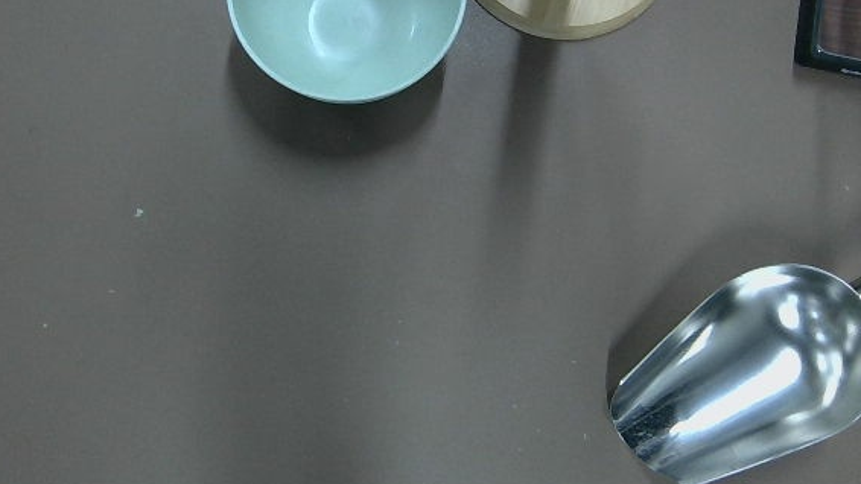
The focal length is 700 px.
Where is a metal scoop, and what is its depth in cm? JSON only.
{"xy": [775, 364], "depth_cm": 40.0}
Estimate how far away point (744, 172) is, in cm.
43.7
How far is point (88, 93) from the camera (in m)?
0.437
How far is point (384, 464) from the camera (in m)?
0.404
